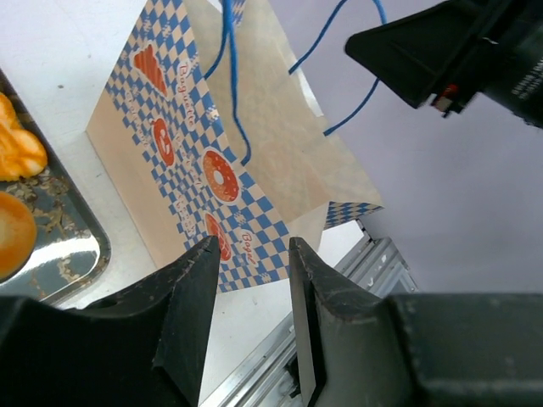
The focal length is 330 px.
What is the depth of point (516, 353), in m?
0.031
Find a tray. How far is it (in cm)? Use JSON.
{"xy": [70, 256], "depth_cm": 41.2}
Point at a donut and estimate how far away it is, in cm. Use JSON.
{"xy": [219, 174], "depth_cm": 28.5}
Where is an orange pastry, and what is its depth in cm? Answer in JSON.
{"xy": [23, 156], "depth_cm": 39.4}
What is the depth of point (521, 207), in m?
0.551
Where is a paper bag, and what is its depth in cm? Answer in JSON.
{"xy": [165, 147], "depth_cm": 34.5}
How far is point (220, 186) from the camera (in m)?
0.292
